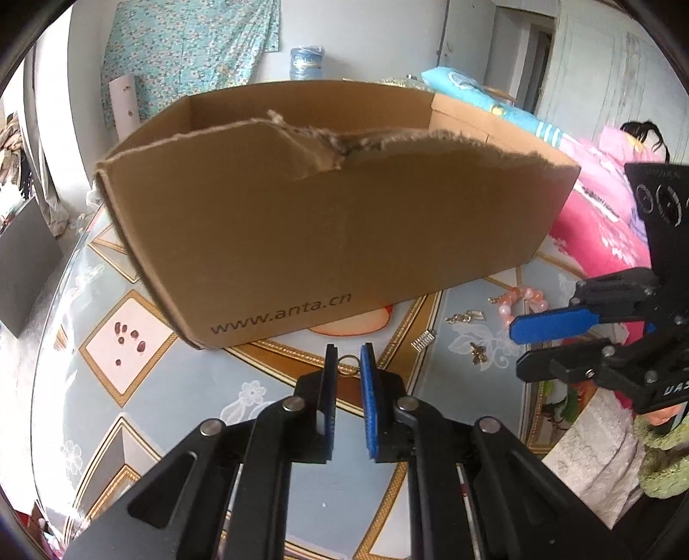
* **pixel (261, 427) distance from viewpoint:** 67 mm
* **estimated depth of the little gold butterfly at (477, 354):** 149 mm
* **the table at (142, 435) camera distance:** 93 mm
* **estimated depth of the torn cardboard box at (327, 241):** 106 mm
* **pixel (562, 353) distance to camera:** 90 mm
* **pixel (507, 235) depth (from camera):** 159 mm
